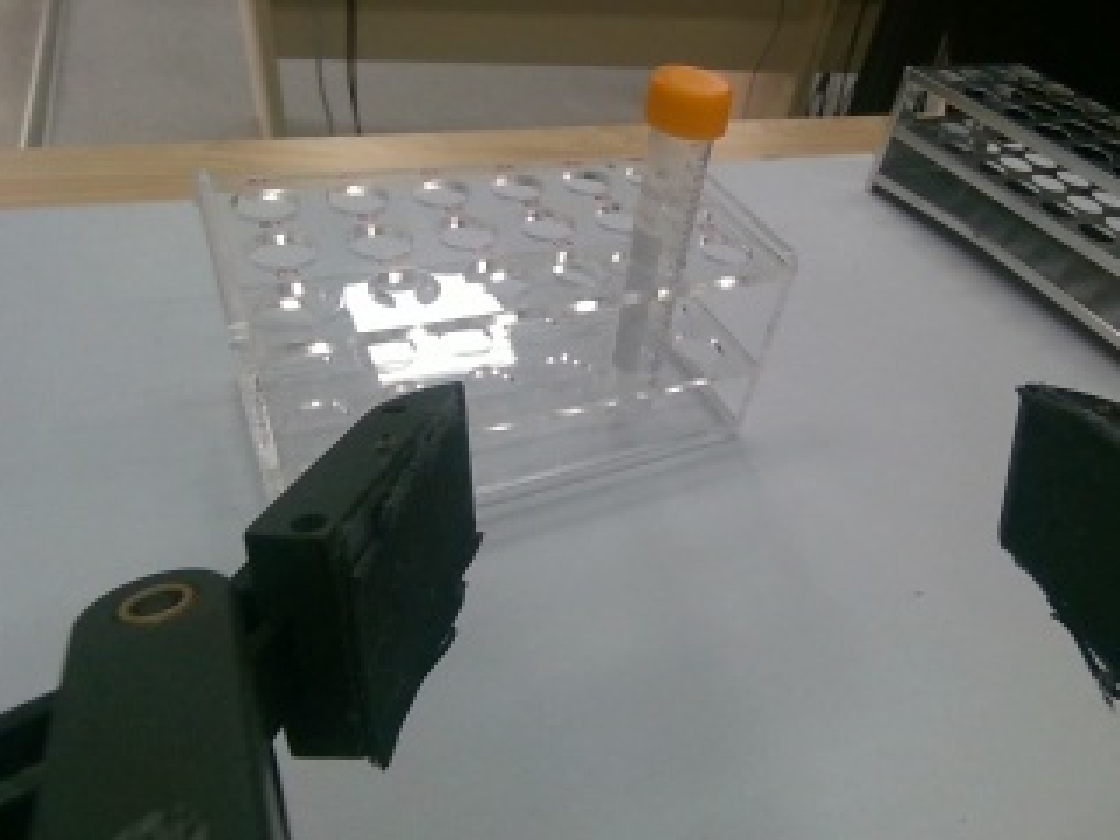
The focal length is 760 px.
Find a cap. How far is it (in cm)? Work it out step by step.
Position in the image: (691, 96)
Opposite edges: (649, 103), (729, 103)
Apparent size = 729 - 649 = 80 px
Physical size: about 1.9 cm
Depth = focal length * physical size / apparent size = 760 * 1.9 / 80 = 18.1 cm
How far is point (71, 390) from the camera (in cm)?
23.7
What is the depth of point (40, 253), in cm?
28.1
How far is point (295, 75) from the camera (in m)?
1.376
